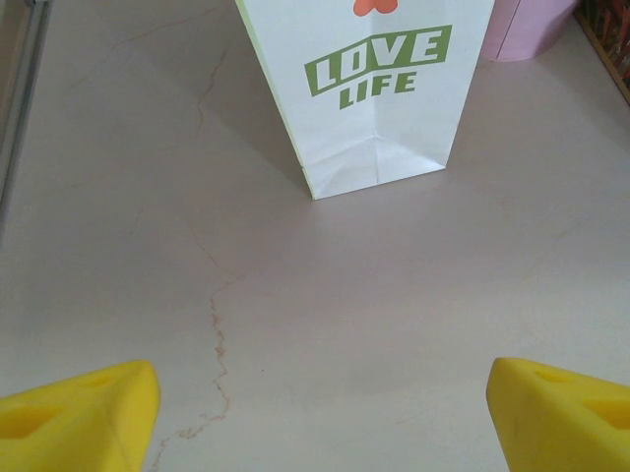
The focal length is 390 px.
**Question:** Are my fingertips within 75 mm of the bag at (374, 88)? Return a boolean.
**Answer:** False

